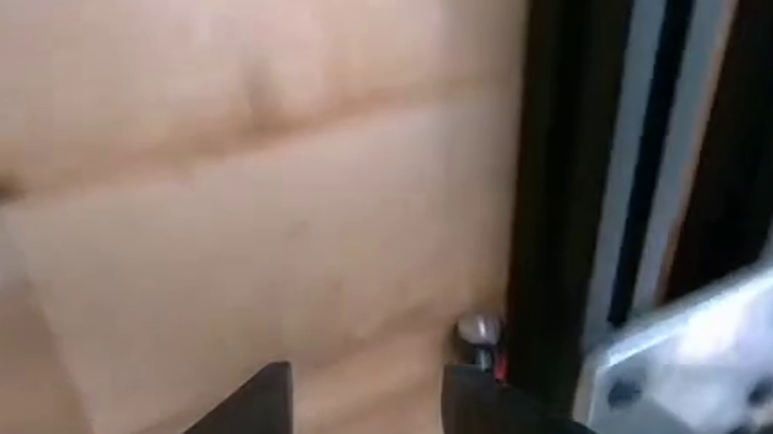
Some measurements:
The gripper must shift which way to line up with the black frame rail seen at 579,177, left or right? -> To reach the black frame rail seen at 579,177, the hand has to go right.
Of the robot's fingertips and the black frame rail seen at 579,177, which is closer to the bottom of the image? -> The robot's fingertips are nearer the bottom of the image than the black frame rail seen at 579,177.
